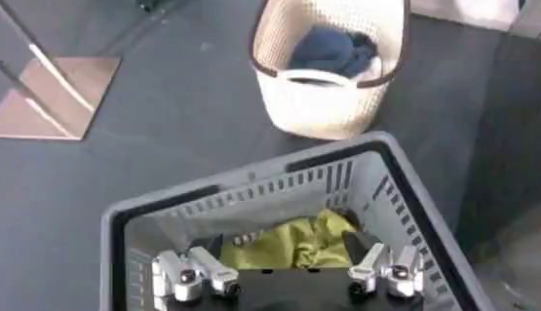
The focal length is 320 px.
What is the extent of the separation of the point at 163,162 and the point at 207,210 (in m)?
0.290

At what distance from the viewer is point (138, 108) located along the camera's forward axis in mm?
826

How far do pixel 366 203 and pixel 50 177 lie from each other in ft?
2.254

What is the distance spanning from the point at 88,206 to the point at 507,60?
1011 mm

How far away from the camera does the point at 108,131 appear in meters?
0.791

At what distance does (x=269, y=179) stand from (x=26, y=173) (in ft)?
2.036

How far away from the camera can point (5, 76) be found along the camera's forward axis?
2.427 feet

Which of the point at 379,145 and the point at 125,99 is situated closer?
the point at 379,145

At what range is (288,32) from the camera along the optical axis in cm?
76.2

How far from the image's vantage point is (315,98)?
587 millimetres

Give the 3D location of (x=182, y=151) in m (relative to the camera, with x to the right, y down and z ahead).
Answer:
(-0.200, -0.008, 0.737)

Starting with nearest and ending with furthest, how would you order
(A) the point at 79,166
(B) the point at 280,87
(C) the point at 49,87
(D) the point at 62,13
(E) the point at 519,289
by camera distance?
(E) the point at 519,289 → (B) the point at 280,87 → (A) the point at 79,166 → (C) the point at 49,87 → (D) the point at 62,13

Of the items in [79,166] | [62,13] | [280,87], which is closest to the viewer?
[280,87]

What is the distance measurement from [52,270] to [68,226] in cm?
8.8

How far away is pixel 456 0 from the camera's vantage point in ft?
2.935

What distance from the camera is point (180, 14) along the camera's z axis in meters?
1.051

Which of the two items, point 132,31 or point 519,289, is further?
point 132,31

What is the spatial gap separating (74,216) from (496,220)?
2.487 feet

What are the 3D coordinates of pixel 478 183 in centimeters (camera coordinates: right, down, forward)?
(40.8, 5.6, 62.5)

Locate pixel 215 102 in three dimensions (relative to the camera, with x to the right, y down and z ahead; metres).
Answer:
(-0.137, -0.132, 0.816)

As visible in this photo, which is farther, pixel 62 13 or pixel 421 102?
pixel 62 13

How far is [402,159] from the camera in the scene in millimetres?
443

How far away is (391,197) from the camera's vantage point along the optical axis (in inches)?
18.22
